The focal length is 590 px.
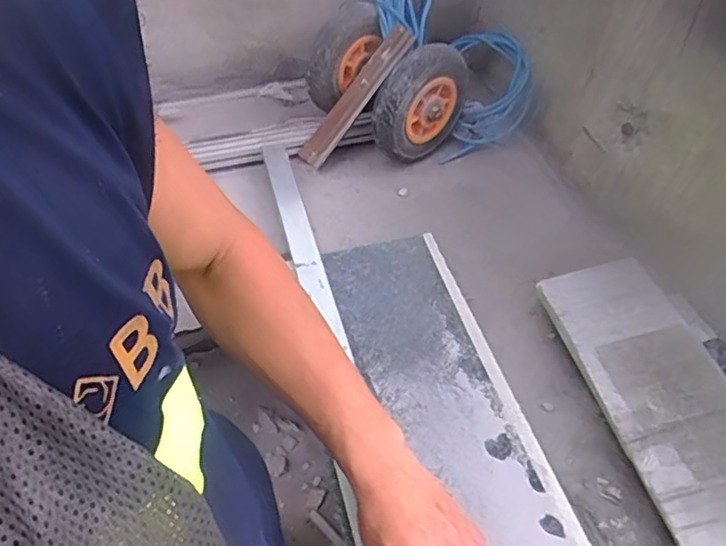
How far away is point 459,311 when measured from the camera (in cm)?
77.0

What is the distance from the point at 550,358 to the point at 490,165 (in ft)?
1.269

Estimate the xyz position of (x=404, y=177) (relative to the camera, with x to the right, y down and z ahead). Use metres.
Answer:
(0.069, -0.156, 0.968)

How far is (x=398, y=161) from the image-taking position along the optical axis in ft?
3.193

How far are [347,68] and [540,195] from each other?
0.387m

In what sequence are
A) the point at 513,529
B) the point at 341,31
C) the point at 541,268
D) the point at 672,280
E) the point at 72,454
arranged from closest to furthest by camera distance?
the point at 72,454, the point at 513,529, the point at 672,280, the point at 541,268, the point at 341,31

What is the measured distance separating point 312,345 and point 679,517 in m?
0.388

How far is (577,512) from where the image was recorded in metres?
0.602

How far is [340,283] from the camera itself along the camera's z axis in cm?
79.6

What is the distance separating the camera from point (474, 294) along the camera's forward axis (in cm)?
80.6

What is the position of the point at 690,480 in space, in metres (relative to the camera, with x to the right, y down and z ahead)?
(0.317, 0.201, 0.573)

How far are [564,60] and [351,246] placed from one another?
48.6 cm

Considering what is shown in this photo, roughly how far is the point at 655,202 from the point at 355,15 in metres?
0.554

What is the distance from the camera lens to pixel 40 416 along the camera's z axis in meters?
0.178

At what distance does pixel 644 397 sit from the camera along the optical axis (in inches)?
24.94

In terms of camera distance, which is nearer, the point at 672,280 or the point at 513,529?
the point at 513,529

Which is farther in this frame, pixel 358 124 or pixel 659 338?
pixel 358 124

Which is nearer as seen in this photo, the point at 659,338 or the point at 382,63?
the point at 659,338

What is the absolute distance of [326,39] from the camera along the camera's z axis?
949mm

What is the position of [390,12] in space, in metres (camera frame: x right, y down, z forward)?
(0.046, -0.430, 0.975)

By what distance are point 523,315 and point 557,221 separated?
0.184 m

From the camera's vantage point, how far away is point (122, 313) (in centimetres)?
25.1

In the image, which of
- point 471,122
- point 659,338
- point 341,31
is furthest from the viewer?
point 471,122
